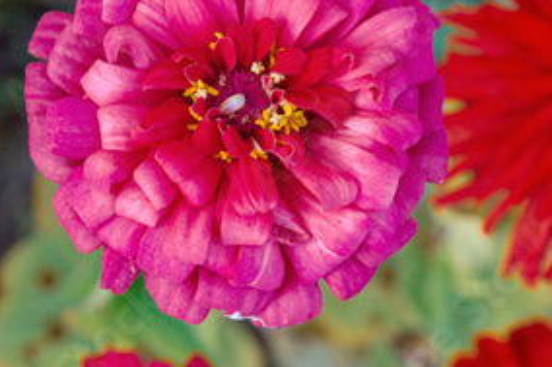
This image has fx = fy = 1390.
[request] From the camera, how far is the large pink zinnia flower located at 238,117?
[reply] About 11.5 inches
